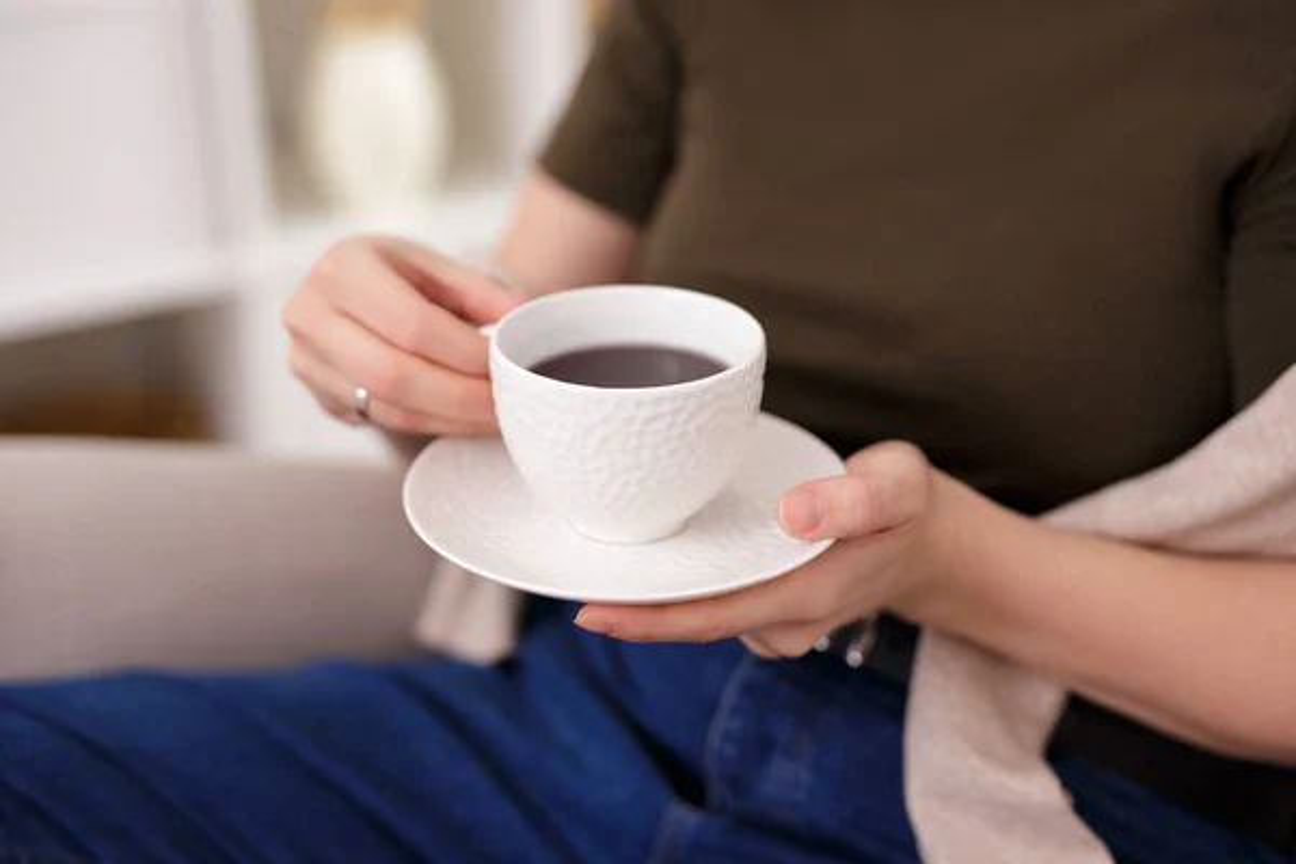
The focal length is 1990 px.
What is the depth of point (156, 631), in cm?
89.9
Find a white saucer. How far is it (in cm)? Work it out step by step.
Position in the image: (599, 571)
Endpoints: (409, 519), (828, 541)
Span in pixels = √((828 - 409)² + (541 - 519)²) = 420 px
Real span ≈ 14.4 cm
Depth = focal length · real span / span in pixels = 1990 · 14.4 / 420 = 68.2 cm
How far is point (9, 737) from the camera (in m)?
0.779
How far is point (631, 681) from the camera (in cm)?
86.0
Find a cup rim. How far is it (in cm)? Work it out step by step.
Position in the image: (627, 389)
Endpoints: (491, 340), (763, 344)
Span in pixels = √((763 - 491)² + (344 - 340)²) = 272 px
Real span ≈ 8.8 cm
Depth = focal length · real span / span in pixels = 1990 · 8.8 / 272 = 64.4 cm
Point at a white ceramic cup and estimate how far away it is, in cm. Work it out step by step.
Position in the image: (627, 428)
Endpoints: (500, 417), (759, 398)
Span in pixels = √((759 - 500)² + (417 - 398)²) = 260 px
Real span ≈ 8.6 cm
Depth = focal length · real span / span in pixels = 1990 · 8.6 / 260 = 65.8 cm
